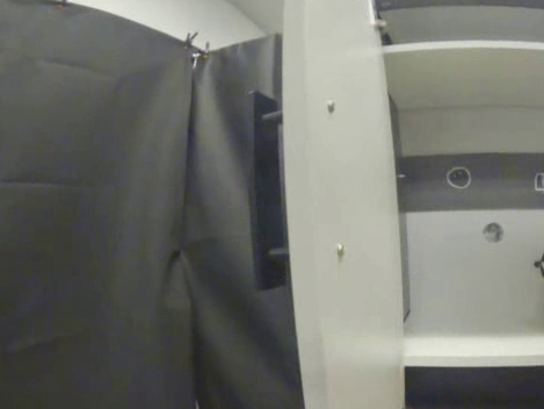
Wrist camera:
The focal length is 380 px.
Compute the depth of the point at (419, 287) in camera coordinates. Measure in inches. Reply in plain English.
The estimated depth of the point at (419, 287) from the camera is 24.4 inches.

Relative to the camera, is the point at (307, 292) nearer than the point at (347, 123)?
yes

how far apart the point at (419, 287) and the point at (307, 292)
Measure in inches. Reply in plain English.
The estimated distance from the point at (307, 292) to the point at (419, 287) is 20.7 inches.

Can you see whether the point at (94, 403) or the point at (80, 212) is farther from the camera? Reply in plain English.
Of the point at (94, 403) and the point at (80, 212), the camera is farther from the point at (80, 212).

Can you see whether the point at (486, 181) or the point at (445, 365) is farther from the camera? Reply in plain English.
Comparing the point at (445, 365) and the point at (486, 181), the more distant object is the point at (486, 181).

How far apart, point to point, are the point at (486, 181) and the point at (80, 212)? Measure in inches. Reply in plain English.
The 3D distance between the point at (486, 181) and the point at (80, 212) comes to 37.3 inches.

